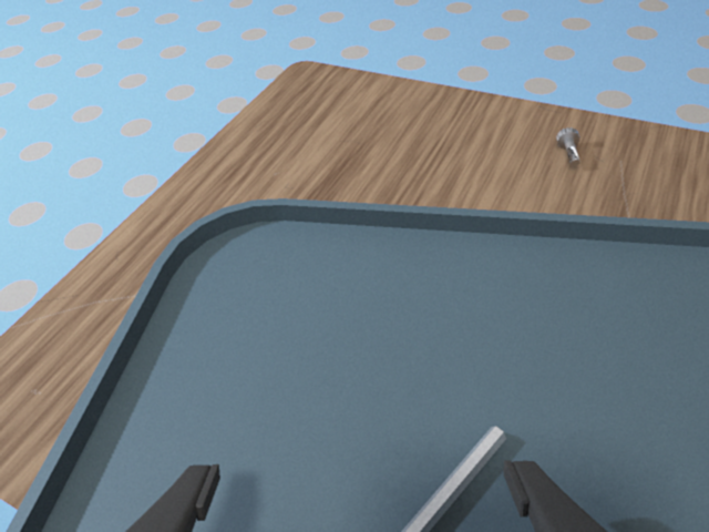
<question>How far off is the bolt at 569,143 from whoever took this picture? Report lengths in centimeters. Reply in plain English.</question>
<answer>The camera is 25.2 cm from the bolt at 569,143.</answer>
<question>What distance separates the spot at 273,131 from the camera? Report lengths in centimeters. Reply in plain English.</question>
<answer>29.0 cm or so.</answer>
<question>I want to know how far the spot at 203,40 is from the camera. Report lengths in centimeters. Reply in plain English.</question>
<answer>Roughly 36.6 cm.</answer>
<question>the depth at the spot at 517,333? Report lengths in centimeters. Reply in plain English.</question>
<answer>The camera is 19.3 cm from the spot at 517,333.</answer>
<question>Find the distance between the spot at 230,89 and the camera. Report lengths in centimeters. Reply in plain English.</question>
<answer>Around 32.2 cm.</answer>
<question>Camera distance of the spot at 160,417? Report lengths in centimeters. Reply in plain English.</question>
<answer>Roughly 18.3 cm.</answer>
